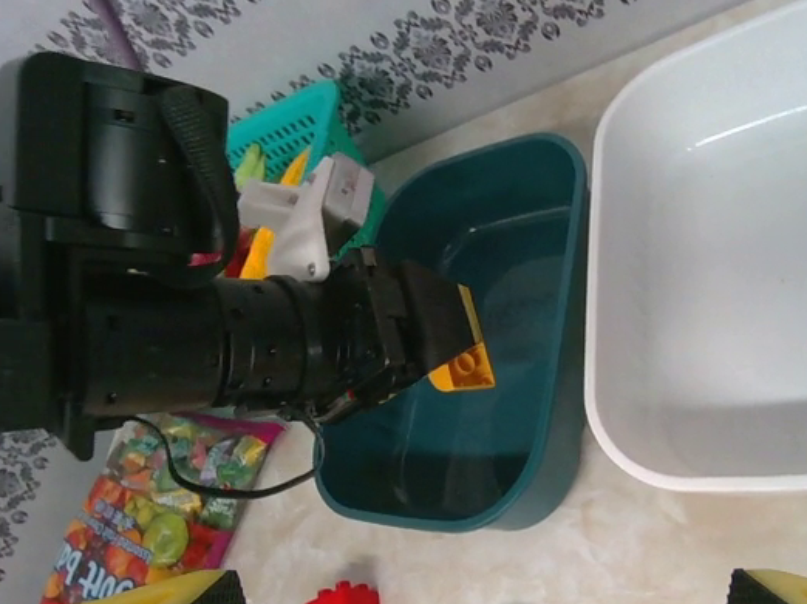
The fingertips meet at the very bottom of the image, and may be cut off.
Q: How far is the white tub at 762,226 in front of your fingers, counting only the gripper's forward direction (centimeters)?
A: 26.7 cm forward.
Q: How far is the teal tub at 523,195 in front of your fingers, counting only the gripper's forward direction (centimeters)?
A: 36.2 cm forward.
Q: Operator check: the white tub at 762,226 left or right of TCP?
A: Hmm, right.
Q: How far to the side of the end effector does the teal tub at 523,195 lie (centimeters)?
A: Something like 2.8 cm to the right.
